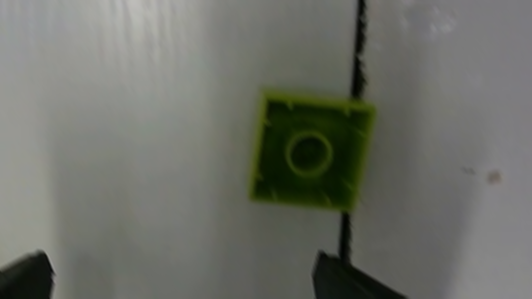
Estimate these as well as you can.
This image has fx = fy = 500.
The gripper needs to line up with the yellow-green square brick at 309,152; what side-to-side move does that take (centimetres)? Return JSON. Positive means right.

{"right_cm": 3.9}

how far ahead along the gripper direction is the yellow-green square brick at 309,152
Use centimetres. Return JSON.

{"result_cm": 2.4}

